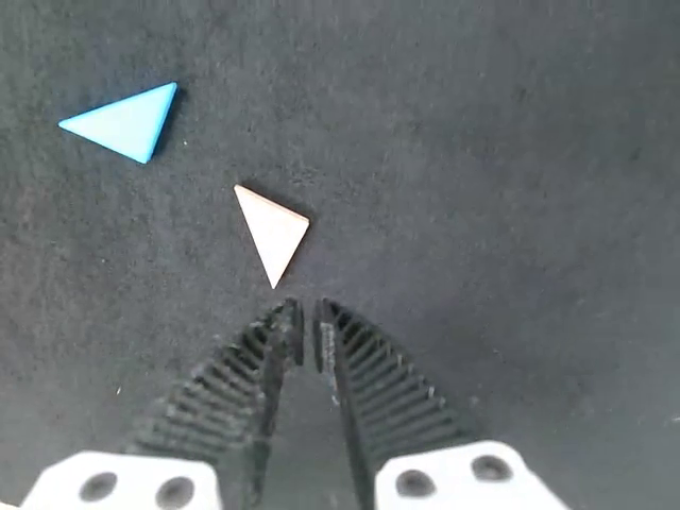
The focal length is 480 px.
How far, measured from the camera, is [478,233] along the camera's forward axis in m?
0.22

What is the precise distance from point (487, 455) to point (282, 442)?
7.57 inches

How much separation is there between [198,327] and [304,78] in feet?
0.40

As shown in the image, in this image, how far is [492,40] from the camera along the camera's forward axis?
20.3 centimetres

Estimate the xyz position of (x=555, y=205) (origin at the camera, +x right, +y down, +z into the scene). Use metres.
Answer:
(0.101, -0.020, 0.221)

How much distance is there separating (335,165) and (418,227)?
48 mm

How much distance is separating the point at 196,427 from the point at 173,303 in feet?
0.47

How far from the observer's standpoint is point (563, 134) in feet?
0.69

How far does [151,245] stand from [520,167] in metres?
0.17

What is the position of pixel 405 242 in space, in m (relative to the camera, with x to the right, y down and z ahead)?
(0.033, -0.003, 0.223)

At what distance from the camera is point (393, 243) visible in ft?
0.73

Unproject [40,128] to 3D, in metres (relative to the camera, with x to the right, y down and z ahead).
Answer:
(-0.119, -0.049, 0.196)

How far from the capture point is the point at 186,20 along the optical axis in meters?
0.19

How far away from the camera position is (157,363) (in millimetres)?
231

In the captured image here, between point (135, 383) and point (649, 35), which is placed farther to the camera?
point (135, 383)

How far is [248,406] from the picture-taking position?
0.09 meters

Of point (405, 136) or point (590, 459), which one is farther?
point (590, 459)

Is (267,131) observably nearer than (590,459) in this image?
Yes

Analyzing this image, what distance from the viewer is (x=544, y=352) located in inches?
9.64

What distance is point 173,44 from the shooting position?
19.5 centimetres

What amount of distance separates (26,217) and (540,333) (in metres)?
0.24
